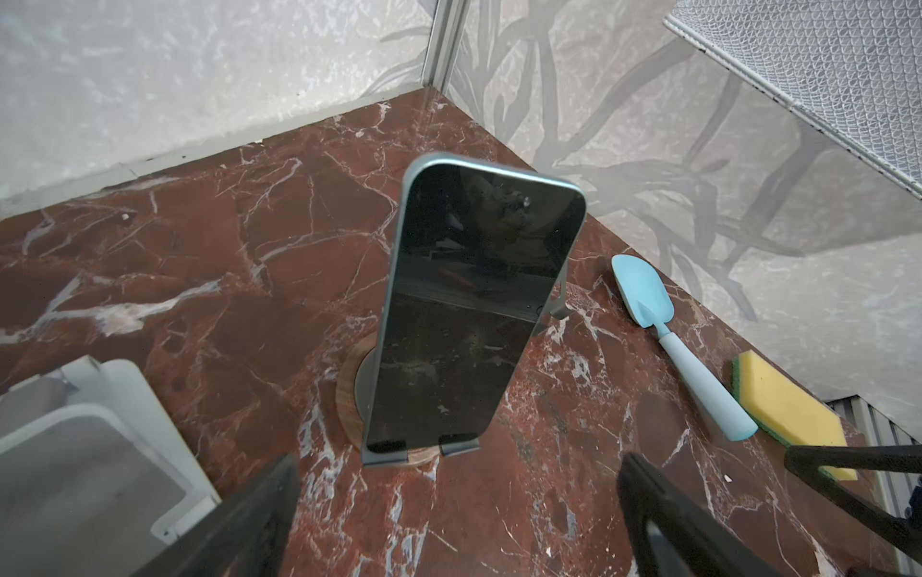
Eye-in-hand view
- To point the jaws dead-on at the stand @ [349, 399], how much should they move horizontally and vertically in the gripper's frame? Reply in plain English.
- Go 2.8 in left and 2.9 in down.
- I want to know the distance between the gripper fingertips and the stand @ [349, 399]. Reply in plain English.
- roughly 5.7 in
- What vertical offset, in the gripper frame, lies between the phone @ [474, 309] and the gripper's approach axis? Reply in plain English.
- Shift 0.8 in up to line up.
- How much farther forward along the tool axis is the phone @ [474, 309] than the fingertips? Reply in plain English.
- I'd say 2.1 in.
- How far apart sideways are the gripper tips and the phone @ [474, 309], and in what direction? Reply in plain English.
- Estimate: 0.3 in right.
